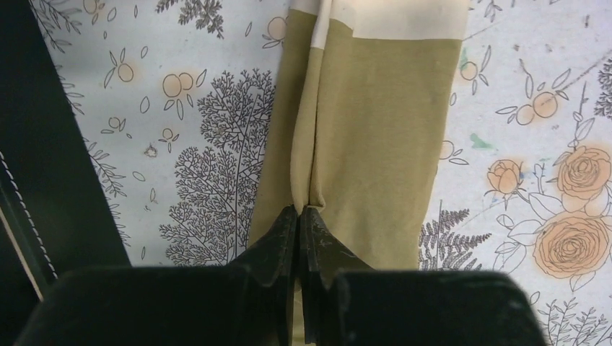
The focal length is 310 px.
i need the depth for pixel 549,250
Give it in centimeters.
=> 16.9 centimeters
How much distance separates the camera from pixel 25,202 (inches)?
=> 4.9 inches
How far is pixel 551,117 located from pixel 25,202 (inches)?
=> 9.5 inches
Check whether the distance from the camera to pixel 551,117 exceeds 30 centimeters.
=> no
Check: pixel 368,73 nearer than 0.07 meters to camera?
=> no
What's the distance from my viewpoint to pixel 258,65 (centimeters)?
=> 15.1 centimeters
